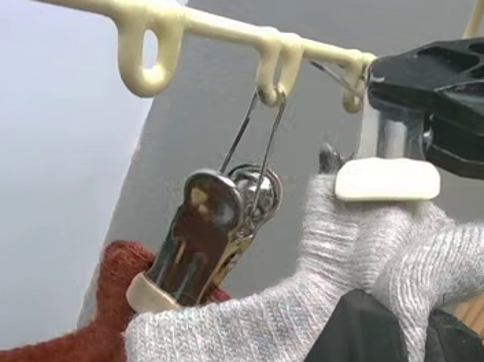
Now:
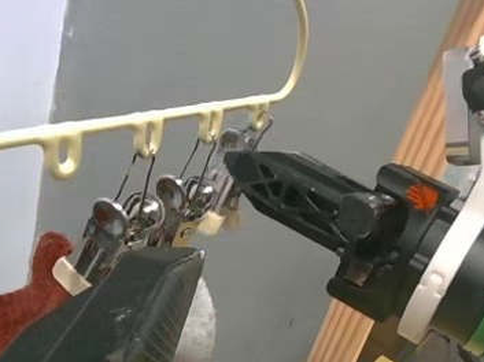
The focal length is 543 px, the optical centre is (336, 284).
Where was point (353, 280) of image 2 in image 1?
moved
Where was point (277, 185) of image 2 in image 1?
moved
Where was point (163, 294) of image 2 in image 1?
on the gripper
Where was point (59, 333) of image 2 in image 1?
on the gripper
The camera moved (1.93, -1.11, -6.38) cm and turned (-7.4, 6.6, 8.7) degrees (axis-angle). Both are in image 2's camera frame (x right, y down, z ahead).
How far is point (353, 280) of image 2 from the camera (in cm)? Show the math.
Match in image 1: it moved, so can't triangulate
Depth ≈ 19.3 cm
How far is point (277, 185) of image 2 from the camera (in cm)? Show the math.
Match in image 1: it moved, so can't triangulate
Depth ≈ 19.4 cm
